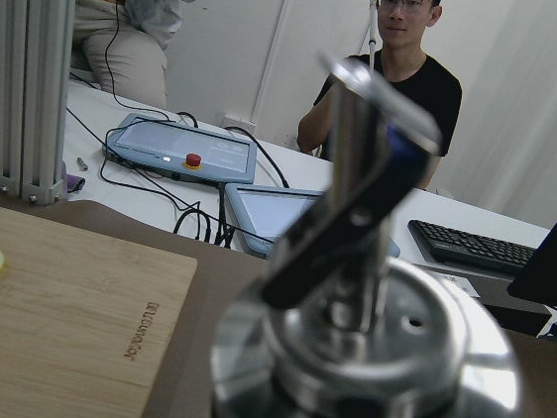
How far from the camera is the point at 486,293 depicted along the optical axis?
2.342 ft

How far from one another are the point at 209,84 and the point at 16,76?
1.991 metres

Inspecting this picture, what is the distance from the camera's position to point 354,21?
7.215ft

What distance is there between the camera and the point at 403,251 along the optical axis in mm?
911

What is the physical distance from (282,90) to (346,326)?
7.572 ft

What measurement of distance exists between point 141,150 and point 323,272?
827mm

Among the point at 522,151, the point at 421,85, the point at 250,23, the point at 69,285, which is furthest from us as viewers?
the point at 250,23

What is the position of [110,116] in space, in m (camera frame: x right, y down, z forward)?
(-0.389, -0.215, 1.076)

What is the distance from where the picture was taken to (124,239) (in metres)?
0.512

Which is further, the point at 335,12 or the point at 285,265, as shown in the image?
the point at 335,12

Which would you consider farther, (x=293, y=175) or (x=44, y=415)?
(x=293, y=175)

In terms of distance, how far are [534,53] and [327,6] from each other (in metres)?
1.009

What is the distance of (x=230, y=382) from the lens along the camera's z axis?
158mm

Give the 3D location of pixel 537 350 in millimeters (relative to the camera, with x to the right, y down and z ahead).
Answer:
(324, 177, 561)

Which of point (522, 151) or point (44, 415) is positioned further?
point (522, 151)

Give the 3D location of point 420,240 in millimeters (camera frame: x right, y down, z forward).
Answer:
(295, 65, 943)

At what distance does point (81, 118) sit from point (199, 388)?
81.8 cm

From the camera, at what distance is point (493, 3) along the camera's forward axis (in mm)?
2085

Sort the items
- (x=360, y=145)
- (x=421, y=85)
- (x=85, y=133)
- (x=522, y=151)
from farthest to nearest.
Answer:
(x=522, y=151), (x=421, y=85), (x=85, y=133), (x=360, y=145)

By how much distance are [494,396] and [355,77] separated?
0.114 meters

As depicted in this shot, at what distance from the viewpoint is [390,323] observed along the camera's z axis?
0.523 ft

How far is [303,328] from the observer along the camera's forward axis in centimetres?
15.7

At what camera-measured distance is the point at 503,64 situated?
2.198 meters
